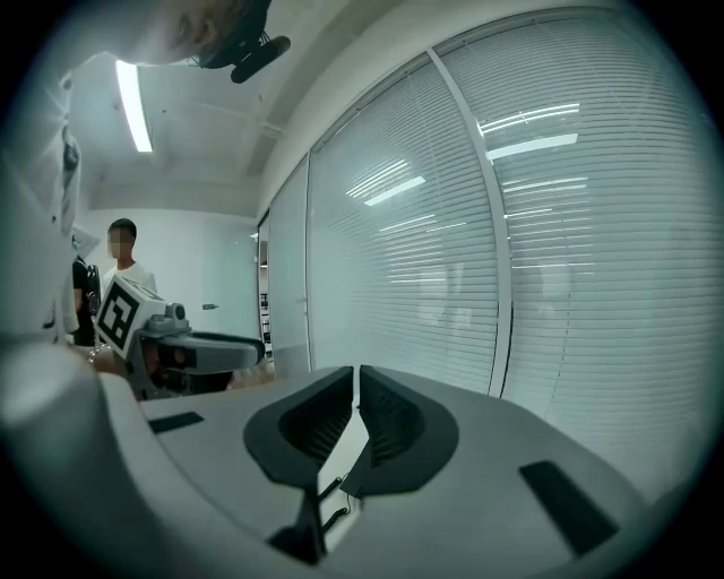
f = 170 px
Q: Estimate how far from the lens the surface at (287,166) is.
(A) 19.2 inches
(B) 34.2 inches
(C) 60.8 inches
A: (C)
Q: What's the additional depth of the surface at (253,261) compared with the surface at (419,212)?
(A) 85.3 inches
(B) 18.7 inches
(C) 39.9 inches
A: (A)
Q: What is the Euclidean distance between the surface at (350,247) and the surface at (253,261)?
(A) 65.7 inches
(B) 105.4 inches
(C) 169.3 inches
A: (B)
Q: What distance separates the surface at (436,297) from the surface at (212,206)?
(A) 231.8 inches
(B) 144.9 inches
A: (B)
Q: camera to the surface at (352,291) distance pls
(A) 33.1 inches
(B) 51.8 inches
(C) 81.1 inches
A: (A)
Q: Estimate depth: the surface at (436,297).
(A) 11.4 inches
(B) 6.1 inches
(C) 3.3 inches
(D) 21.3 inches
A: (D)
